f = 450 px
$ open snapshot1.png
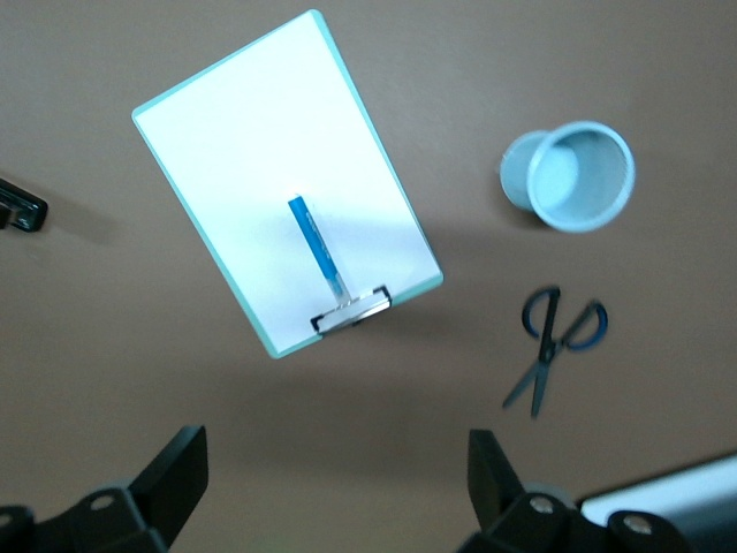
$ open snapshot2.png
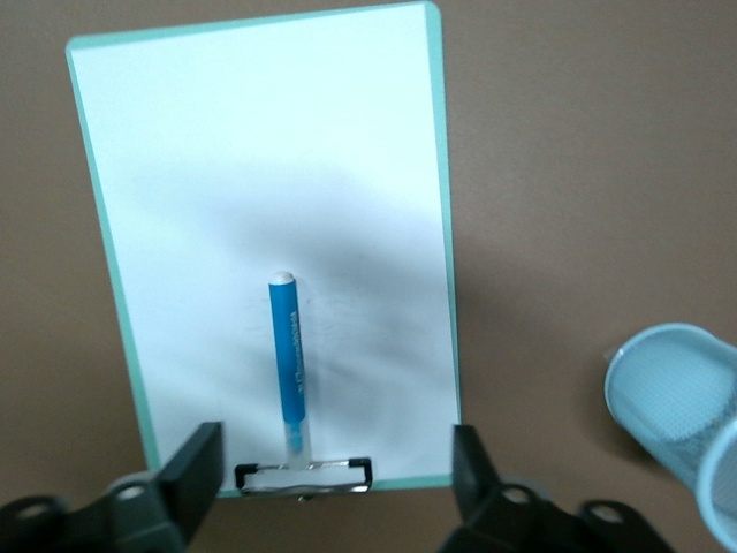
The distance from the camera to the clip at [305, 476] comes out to 307 mm.
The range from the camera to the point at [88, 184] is 280 mm.
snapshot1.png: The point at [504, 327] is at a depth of 512 mm.
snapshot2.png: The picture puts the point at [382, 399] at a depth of 298 mm.
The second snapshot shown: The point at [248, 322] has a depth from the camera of 292 mm.
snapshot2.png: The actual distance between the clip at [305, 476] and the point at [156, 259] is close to 177 mm.
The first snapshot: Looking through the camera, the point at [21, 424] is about 559 mm away.
